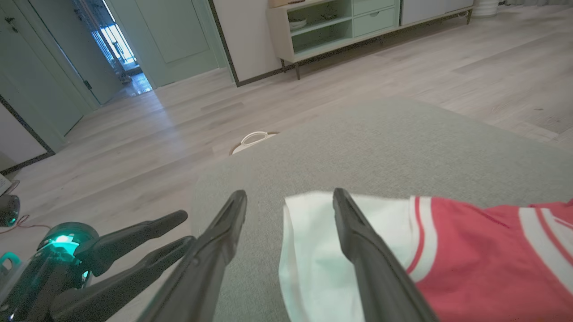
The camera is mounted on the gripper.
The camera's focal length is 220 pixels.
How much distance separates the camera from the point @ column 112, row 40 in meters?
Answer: 2.89 meters
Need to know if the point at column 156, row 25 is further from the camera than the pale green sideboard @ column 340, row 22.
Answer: yes
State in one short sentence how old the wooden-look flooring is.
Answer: I can't tell the age of the flooring from a photo.
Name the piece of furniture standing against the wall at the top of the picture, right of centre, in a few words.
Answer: A low sideboard on legs
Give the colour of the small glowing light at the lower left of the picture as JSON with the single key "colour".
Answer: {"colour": "teal"}
